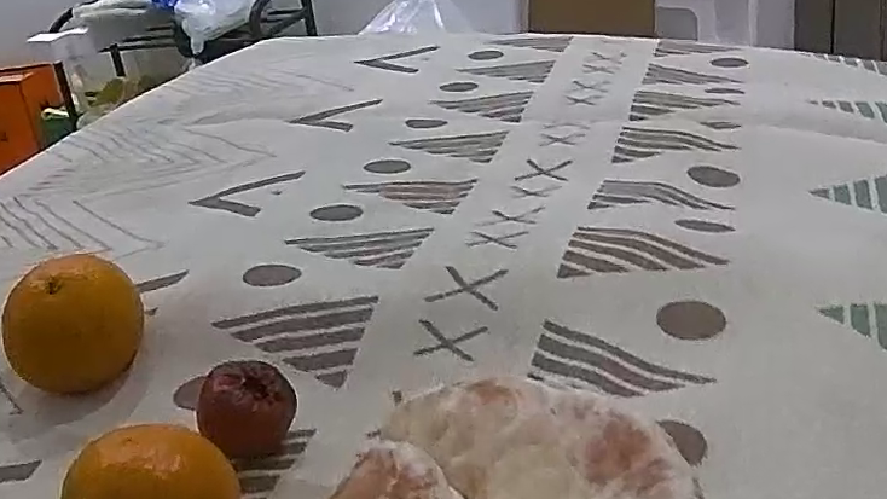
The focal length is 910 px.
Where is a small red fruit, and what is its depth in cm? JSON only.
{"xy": [245, 401], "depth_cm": 21.4}
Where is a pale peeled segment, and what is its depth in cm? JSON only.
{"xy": [581, 489], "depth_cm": 17.2}
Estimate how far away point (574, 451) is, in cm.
17.9
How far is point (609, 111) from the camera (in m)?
0.361
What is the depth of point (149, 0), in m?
1.789
